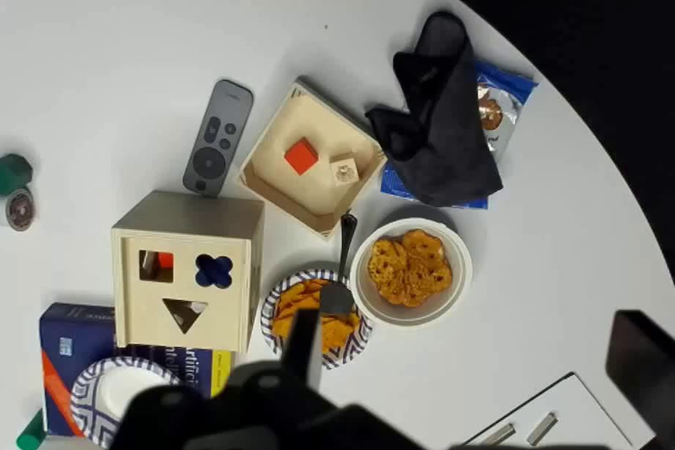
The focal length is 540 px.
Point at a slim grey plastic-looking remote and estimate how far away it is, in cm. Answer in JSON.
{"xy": [218, 138], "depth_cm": 64.4}
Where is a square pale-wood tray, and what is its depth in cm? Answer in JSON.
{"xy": [313, 125], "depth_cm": 64.9}
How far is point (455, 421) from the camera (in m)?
0.839
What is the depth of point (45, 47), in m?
0.595
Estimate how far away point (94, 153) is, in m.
0.643
